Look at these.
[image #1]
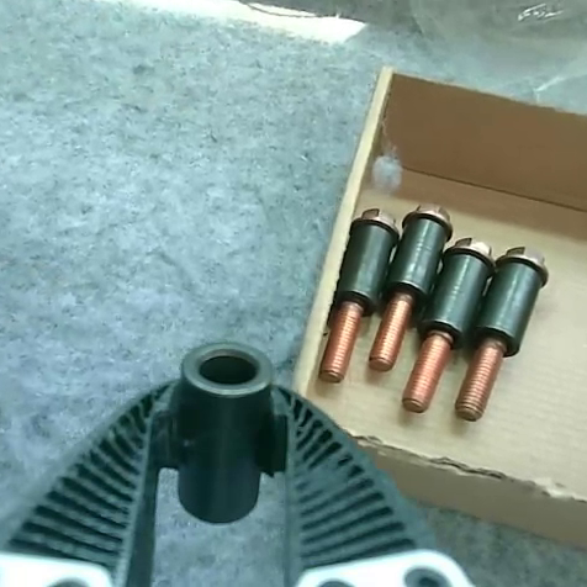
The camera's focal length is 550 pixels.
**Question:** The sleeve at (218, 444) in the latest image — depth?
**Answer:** approximately 11.0 cm

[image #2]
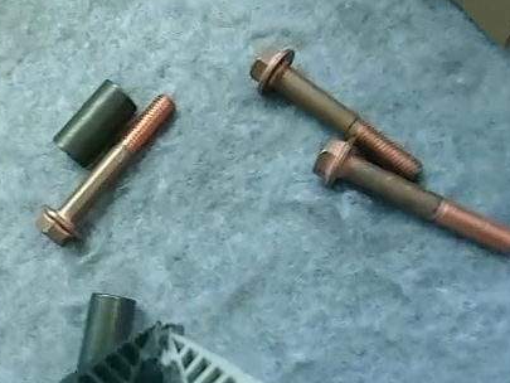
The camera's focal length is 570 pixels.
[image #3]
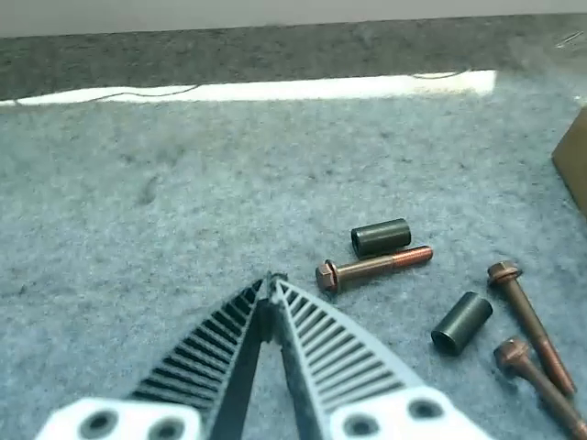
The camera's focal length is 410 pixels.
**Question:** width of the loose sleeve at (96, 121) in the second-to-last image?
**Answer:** approximately 2.0 cm

